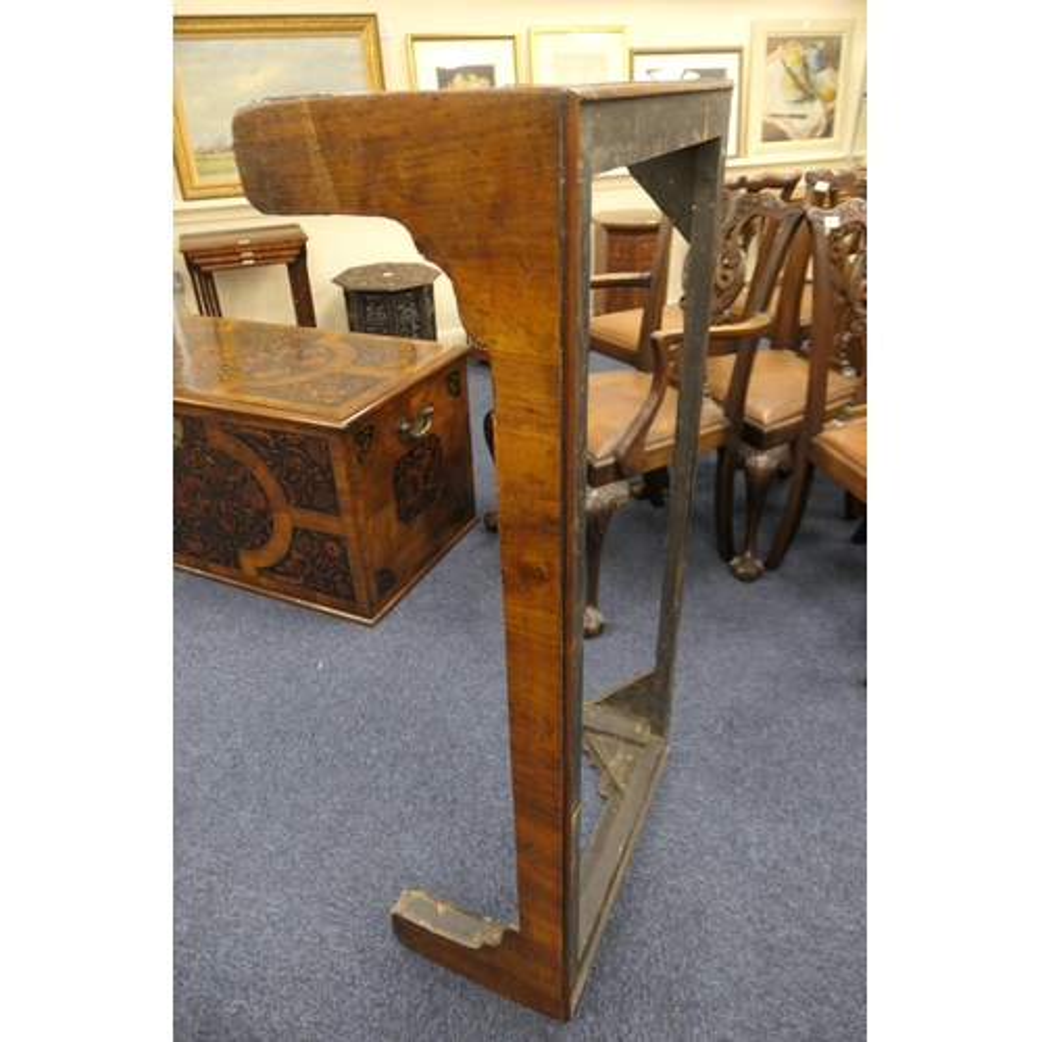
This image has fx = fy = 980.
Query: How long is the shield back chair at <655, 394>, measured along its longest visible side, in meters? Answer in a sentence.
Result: That's around 1.06 meters.
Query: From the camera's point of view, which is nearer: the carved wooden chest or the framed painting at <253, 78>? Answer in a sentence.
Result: It looks like the carved wooden chest is nearer.
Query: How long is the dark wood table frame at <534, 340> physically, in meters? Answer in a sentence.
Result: It comes to about 1.10 meters.
